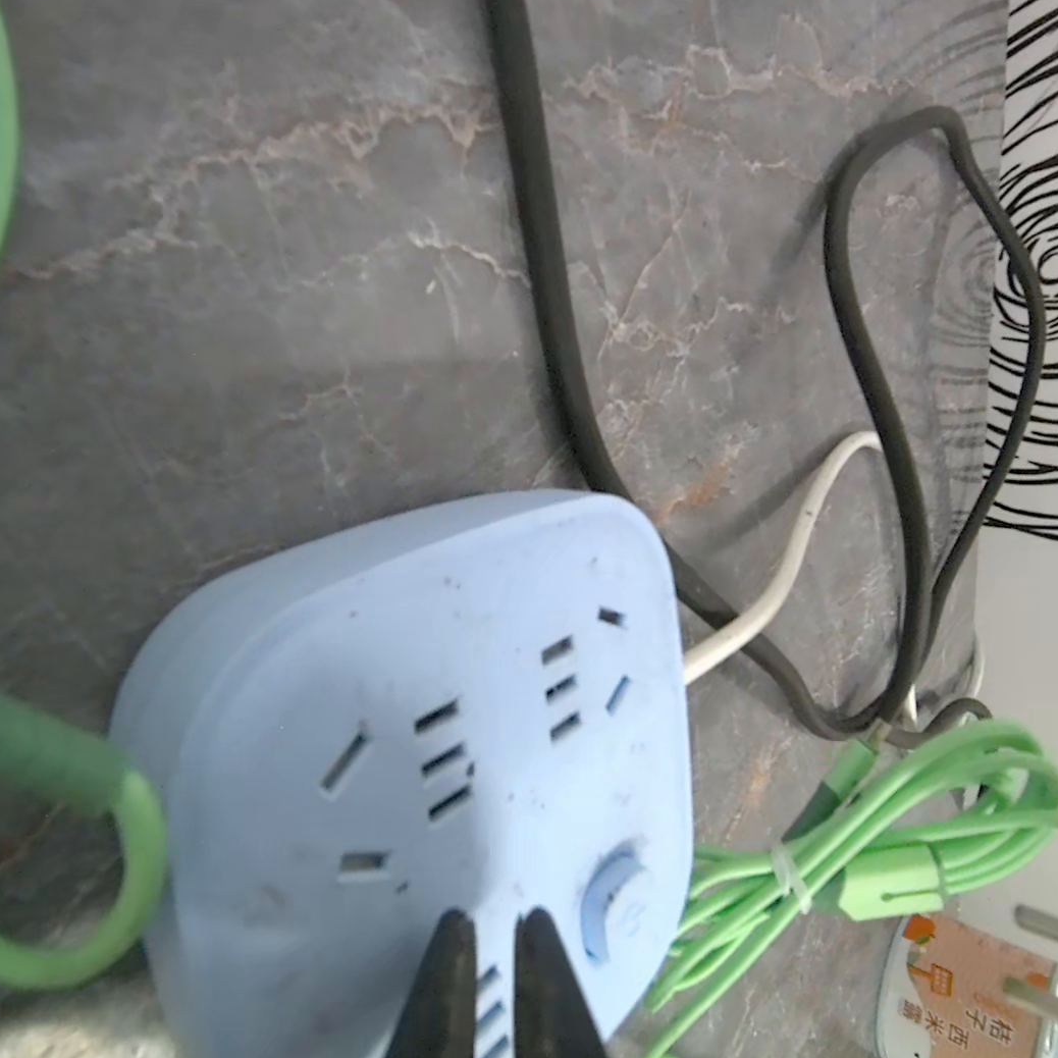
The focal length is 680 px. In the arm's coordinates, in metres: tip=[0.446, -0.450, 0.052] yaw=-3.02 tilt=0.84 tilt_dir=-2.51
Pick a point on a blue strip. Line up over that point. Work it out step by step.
Blue strip: at (428, 752)
Going straight down, the gripper lands at: (466, 909)
Gap right in the picture ≈ -0.007 m
Gap up in the picture ≈ 0.024 m
Picture right, in the arm's axes = (cos(yaw), sin(yaw)) = (cos(-3.02), sin(-3.02)) = (-0.993, -0.121)
Picture up, in the arm's axes = (-sin(yaw), cos(yaw)) = (0.121, -0.993)
Move = gap right * picture right + gap up * picture up = -0.007 * (-0.993, -0.121) + 0.024 * (0.121, -0.993) = (0.010, -0.023) m
Goal = tip + move = (0.446, -0.450) + (0.010, -0.023) = (0.456, -0.473) m
Distance to move = sqrt(0.010^2 + (-0.023)^2) = 0.025 m
Lined up to begin with (within 0.02 m)? 0.025 >= 0.02, so no
